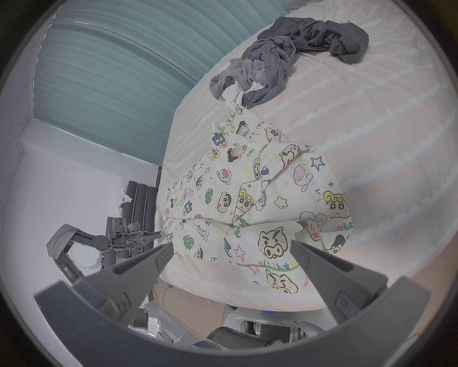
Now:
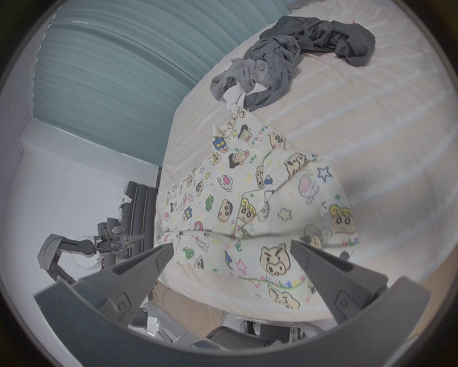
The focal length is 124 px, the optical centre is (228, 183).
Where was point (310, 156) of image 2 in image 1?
[303, 147]
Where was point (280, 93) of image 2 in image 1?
[276, 90]
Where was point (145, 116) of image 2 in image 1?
[145, 116]
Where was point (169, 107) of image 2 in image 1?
[169, 107]
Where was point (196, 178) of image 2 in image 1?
[196, 173]
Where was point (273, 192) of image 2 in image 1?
[269, 182]
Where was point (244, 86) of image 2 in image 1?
[242, 85]
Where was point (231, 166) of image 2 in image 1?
[230, 160]
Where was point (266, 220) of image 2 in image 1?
[263, 208]
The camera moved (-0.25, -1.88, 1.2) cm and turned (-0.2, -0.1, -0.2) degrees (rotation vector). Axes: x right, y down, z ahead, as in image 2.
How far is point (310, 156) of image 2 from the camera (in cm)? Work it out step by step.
Match in image 1: (303, 147)
Lens distortion: too large to triangulate
Depth: about 17.4 cm
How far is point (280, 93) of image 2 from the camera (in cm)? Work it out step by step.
Match in image 1: (276, 90)
Lens distortion: too large to triangulate
Depth: about 25.6 cm
